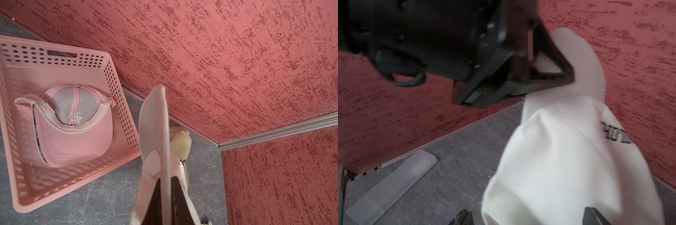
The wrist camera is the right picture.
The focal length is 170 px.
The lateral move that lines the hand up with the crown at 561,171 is 24 millimetres to the right.
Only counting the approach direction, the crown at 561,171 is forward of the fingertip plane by 29 millimetres.
